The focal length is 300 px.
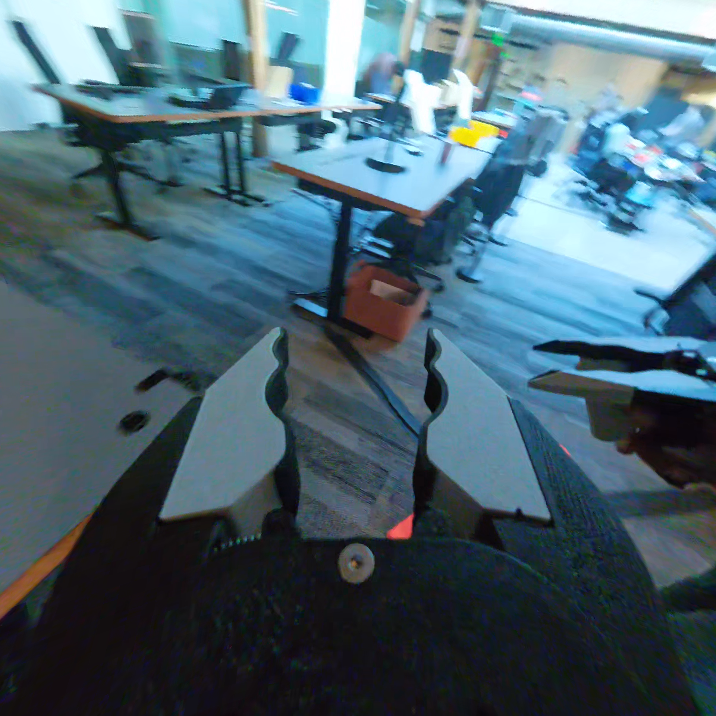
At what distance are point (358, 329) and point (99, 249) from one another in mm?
1849

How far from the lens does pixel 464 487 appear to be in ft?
0.22

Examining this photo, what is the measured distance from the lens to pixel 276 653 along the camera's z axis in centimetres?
4.1

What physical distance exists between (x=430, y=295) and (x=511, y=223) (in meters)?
2.45

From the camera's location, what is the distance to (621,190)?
4598mm

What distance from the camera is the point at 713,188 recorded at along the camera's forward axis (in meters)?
4.65

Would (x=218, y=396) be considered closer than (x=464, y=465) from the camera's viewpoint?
No

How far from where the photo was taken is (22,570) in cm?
29.0

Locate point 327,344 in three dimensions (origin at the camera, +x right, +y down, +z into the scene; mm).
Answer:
(-178, -79, 1742)

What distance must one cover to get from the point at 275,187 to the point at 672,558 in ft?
13.64

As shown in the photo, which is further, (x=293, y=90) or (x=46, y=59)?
(x=293, y=90)

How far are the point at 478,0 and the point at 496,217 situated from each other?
500.9cm

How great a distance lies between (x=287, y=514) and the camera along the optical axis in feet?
0.20

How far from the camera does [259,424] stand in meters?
0.08

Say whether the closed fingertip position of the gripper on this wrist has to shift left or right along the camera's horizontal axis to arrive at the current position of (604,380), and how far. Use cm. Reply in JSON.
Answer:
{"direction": "right", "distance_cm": 17.9}

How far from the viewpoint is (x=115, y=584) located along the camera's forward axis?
51mm

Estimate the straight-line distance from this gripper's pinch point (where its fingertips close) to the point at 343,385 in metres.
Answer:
1.41

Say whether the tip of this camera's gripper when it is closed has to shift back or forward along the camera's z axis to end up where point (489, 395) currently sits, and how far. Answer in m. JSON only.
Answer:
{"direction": "back", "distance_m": 0.060}

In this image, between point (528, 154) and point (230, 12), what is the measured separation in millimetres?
4103

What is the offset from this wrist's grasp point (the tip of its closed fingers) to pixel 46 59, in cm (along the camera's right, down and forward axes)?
(-225.0, -214.1, 201.6)

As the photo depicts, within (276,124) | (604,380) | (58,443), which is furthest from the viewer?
(276,124)

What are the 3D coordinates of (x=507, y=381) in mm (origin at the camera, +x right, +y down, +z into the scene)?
(872, 136, 1754)

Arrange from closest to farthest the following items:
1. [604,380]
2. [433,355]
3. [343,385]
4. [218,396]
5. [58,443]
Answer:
[218,396]
[433,355]
[604,380]
[58,443]
[343,385]

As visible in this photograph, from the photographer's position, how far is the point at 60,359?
1.524 ft

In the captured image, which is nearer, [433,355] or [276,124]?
[433,355]

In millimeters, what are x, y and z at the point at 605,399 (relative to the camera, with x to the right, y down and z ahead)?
(180, 31, 219)

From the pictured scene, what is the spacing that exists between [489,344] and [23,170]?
13.842ft
